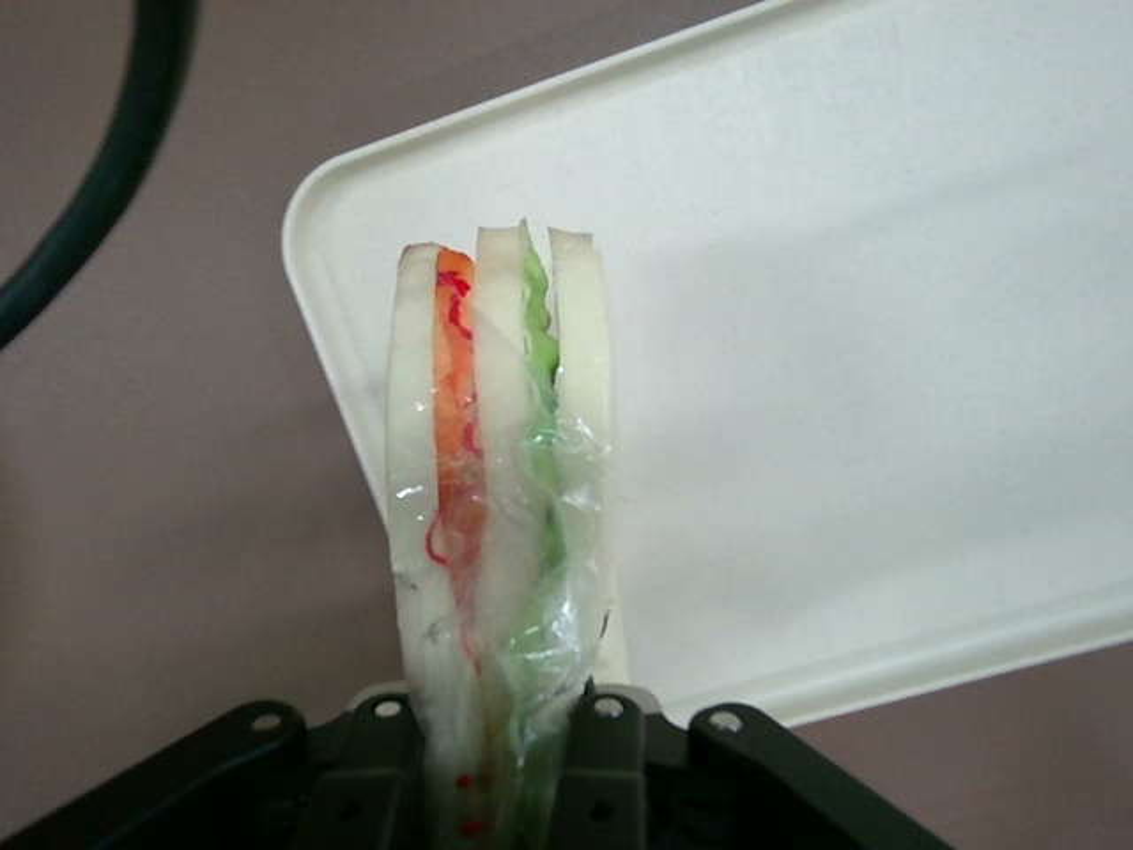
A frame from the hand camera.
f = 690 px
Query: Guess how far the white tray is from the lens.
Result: Estimated at 25.4 centimetres.
